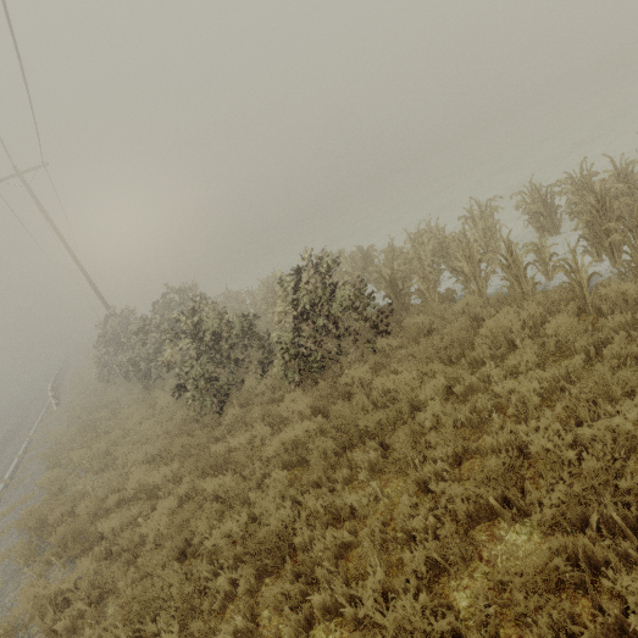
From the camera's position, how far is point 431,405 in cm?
573

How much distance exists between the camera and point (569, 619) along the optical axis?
3018mm

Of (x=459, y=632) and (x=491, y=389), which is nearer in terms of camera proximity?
(x=459, y=632)

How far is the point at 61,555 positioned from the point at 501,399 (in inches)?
334

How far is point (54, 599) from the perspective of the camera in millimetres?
6390

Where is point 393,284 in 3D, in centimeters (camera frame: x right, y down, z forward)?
(196, -90, 1022)

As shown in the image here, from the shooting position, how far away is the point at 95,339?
69.4ft

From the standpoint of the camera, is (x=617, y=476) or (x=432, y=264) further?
(x=432, y=264)

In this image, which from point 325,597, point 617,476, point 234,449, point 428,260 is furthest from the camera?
point 428,260

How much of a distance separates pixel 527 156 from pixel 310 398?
79.0ft

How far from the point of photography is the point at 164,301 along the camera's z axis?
66.1 feet

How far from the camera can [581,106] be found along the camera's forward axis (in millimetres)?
31516

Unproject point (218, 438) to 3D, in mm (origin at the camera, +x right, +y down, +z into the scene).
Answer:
(-2382, 2847, 9374)

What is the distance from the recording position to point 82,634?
5753 millimetres

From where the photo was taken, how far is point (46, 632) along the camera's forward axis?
19.0 feet

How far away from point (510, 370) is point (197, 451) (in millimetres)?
6633

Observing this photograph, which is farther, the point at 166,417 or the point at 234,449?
the point at 166,417

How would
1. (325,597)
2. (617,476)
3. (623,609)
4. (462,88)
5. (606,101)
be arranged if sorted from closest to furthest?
(623,609), (617,476), (325,597), (606,101), (462,88)

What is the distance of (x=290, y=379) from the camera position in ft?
28.8

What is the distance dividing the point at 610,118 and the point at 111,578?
29901mm
